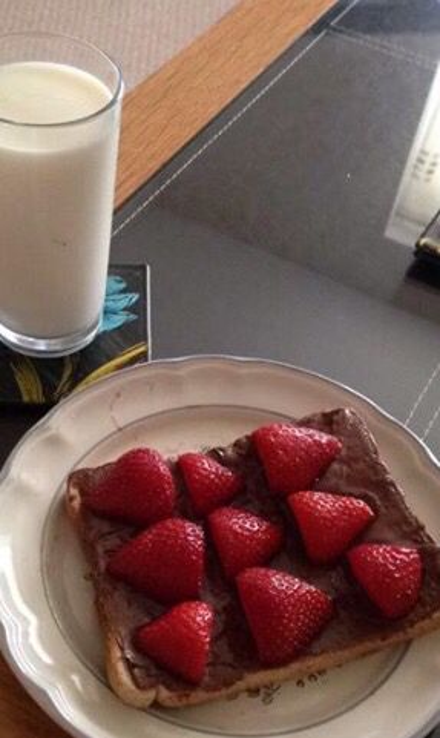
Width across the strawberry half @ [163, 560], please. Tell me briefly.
To grasp the strawberry half @ [163, 560], the gripper must open about 3.3 cm.
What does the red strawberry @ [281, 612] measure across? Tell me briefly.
The width of the red strawberry @ [281, 612] is 3.7 cm.
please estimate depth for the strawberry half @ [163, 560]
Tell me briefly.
From the viewpoint of this photo, the strawberry half @ [163, 560] is 65.8 cm away.
